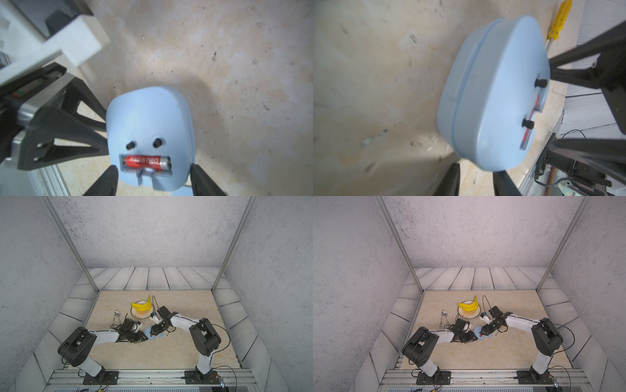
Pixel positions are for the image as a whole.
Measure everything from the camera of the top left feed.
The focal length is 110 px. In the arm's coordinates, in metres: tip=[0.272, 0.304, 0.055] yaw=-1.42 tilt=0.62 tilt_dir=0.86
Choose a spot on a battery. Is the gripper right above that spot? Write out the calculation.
Battery: pixel (147, 162)
Where the gripper would land: (155, 166)
Gap right in the picture ≈ -0.008 m
Gap up in the picture ≈ 0.002 m
Picture right, in the arm's axes = (cos(yaw), sin(yaw)) = (cos(-1.42), sin(-1.42)) = (0.150, -0.989)
Picture up, in the arm's axes = (-sin(yaw), cos(yaw)) = (0.989, 0.150)
Move = gap right × picture right + gap up × picture up = -0.008 × (0.150, -0.989) + 0.002 × (0.989, 0.150) = (0.001, 0.008) m
New position = tip + move = (0.272, 0.304) + (0.001, 0.008) = (0.273, 0.312) m
Distance to move = √(0.001² + 0.008²) = 0.008 m
Lined up (within 0.02 m)? 0.008 < 0.02, so yes
